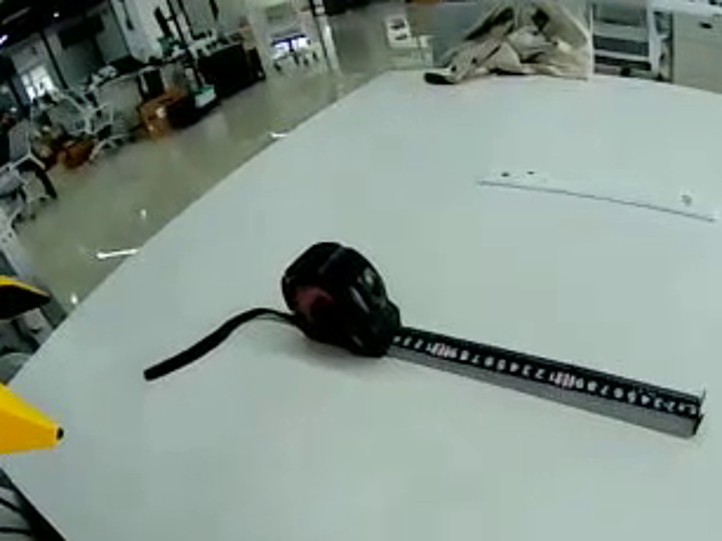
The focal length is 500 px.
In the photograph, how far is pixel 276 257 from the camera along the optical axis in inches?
22.45

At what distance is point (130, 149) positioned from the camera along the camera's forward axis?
447.0 cm

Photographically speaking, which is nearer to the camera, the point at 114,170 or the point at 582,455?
the point at 582,455

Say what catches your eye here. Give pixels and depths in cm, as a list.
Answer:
- tape measure (342,297): 37.5 cm

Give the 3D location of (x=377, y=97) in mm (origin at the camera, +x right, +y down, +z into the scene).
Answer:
(33, -378, 1036)

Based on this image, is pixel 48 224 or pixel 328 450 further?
pixel 48 224

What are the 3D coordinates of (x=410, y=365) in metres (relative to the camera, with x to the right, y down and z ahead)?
(0.039, 0.075, 0.385)

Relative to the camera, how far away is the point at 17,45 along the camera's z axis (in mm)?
4524

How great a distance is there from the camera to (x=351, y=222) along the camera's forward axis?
0.594 meters

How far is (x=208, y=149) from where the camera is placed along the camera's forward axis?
3571mm

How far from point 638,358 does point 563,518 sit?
0.150 meters

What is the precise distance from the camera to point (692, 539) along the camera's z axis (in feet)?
0.707

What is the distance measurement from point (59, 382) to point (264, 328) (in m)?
0.267

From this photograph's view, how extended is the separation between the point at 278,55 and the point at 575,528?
5.780m

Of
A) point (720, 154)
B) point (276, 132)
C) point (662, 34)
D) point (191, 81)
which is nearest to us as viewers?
point (720, 154)

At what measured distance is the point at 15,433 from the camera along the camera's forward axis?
0.491 ft

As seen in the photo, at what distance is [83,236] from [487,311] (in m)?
3.205

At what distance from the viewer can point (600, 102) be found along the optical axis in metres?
0.810
